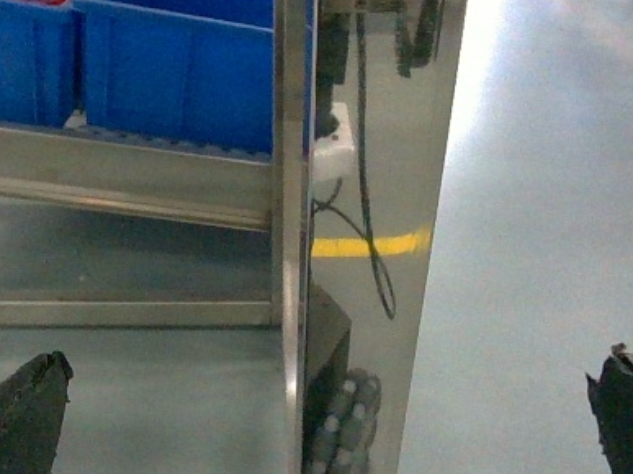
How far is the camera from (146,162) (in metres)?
0.829

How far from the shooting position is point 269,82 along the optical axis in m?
0.846

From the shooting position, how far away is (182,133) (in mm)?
880

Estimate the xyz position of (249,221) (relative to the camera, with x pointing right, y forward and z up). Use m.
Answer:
(-0.093, 0.887, 0.021)

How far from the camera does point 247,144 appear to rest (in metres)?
0.898

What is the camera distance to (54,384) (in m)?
0.098

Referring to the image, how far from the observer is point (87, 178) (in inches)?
33.06

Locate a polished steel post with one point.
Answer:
(372, 196)

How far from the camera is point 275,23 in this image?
0.694 meters

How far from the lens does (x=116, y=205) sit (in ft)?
2.844

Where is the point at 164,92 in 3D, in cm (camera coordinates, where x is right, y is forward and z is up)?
(-20.2, 84.5, 19.1)

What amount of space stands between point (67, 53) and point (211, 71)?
186mm

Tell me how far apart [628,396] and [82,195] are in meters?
0.844
